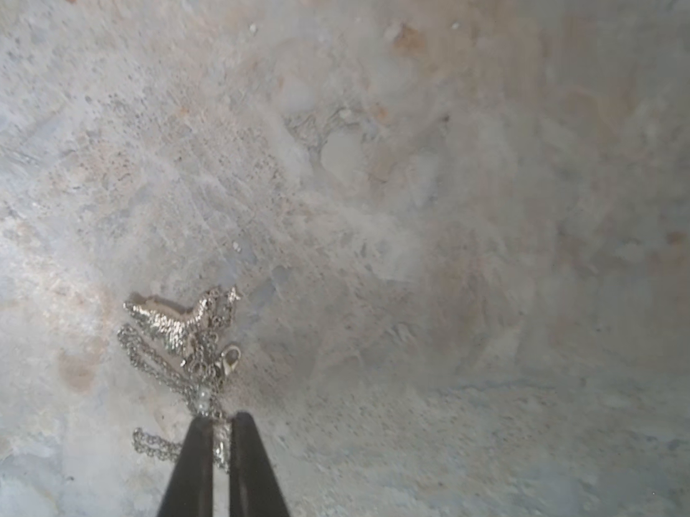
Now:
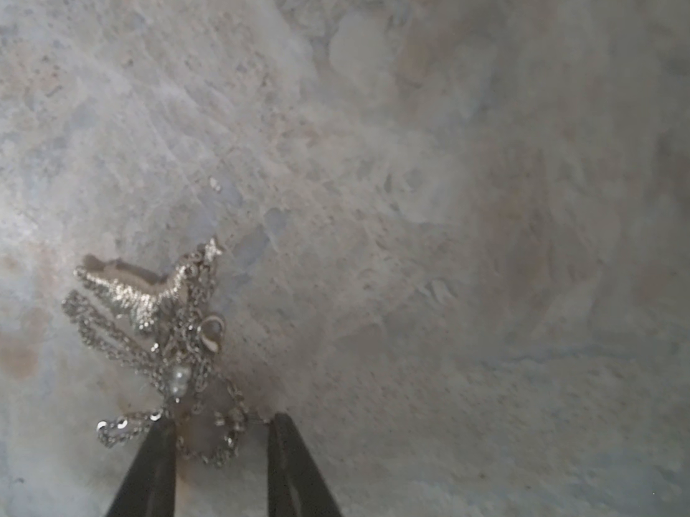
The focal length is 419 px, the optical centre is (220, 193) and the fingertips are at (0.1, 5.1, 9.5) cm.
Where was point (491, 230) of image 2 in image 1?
[440, 287]
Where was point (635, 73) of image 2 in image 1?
[537, 177]
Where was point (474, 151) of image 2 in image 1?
[426, 229]
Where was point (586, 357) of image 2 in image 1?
[516, 387]
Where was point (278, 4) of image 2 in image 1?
[285, 123]
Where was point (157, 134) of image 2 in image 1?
[196, 209]
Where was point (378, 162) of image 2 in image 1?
[356, 234]
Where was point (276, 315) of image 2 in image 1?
[279, 347]
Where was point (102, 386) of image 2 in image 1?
[143, 400]
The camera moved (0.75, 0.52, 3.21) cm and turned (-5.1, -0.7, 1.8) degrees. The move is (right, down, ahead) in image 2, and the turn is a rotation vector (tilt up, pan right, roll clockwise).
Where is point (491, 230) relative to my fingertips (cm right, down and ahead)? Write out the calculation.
Match in image 1: (440, 287)
Lens distortion: small
Corrected for the turn = (440, 287) rotated by (5.1, 0.7, -1.8) degrees = (445, 242)
Disparity in x = 445 - 491 = -46 px
Pixels from centre = 445 - 220 = 225 px
Depth = (focal length * move right - pixels from centre * move ahead) / disparity = (419 * 0.75 - 225 * 3.21) / (-46) = (314.25 - 722.25) / (-46) = -408 / (-46) = 8.9 cm
Right of the camera = (x - centre x) * depth / focal length = (491 - 220) * 8.9 / 419 = 5.8 cm
Down from the camera = (y - centre y) * depth / focal length = (230 - 193) * 8.9 / 419 = 0.8 cm
Offset = (right, down, depth) - fingertips = (5.8, 0.8, 8.9) - (0.1, 5.1, 9.5) = (5.7, -4.3, -0.6) cm
Would closing now pinch that exact spot? no
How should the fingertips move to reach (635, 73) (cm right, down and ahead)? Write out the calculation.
Match in image 1: (537, 177)
Lens distortion: small
Corrected for the turn = (537, 177) rotated by (5.1, 0.7, -1.8) degrees = (547, 129)
Disparity in x = 547 - 635 = -88 px
Pixels from centre = 547 - 220 = 327 px
Depth = (focal length * move right - pixels from centre * move ahead) / disparity = (419 * 0.75 - 327 * 3.21) / (-88) = (314.25 - 1049.67) / (-88) = -735.42 / (-88) = 8.4 cm
Right of the camera = (x - centre x) * depth / focal length = (635 - 220) * 8.4 / 419 = 8.3 cm
Down from the camera = (y - centre y) * depth / focal length = (73 - 193) * 8.4 / 419 = -2.4 cm
Offset = (right, down, depth) - fingertips = (8.3, -2.4, 8.4) - (0.1, 5.1, 9.5) = (8.2, -7.5, -1.1) cm
Would closing now pinch that exact spot? no
